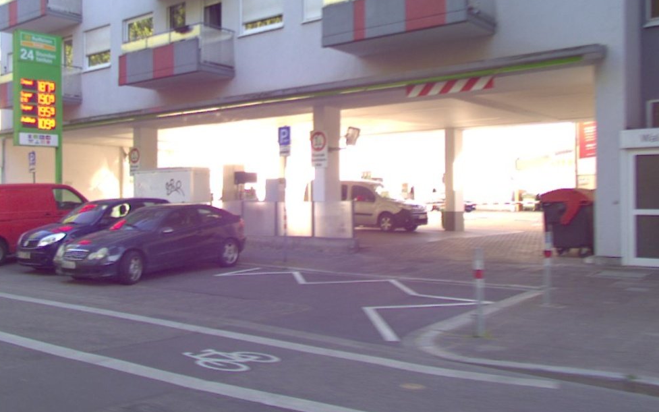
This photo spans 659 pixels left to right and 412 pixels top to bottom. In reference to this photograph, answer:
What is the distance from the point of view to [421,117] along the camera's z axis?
2128cm

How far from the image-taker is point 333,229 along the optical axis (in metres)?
16.8

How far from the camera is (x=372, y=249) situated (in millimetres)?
16253

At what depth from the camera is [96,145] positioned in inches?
1157

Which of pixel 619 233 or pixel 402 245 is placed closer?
pixel 619 233

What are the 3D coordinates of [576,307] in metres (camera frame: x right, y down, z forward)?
(3.16, 1.28, 9.13)

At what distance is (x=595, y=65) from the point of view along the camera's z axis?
13472mm

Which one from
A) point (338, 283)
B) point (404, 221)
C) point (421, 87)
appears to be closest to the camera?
point (338, 283)

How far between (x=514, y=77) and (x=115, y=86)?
13232 mm

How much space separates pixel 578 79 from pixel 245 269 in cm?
810

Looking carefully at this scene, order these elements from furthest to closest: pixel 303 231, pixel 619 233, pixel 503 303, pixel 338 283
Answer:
pixel 303 231 → pixel 619 233 → pixel 338 283 → pixel 503 303

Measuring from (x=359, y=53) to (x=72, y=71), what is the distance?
11963mm

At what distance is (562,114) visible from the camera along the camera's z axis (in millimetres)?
21117

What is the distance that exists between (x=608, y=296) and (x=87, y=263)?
8389 mm

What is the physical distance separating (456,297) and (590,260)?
4.55 metres

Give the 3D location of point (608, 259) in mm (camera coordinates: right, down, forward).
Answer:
(5105, 943, 13054)

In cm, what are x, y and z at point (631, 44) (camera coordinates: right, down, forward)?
(560, -293, 1313)

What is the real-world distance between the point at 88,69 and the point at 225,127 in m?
5.21

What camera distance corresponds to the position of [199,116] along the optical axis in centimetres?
2004

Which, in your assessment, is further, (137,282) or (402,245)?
(402,245)

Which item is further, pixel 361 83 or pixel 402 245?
pixel 402 245

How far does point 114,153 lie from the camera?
30.4 m

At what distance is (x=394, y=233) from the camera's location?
2220 centimetres
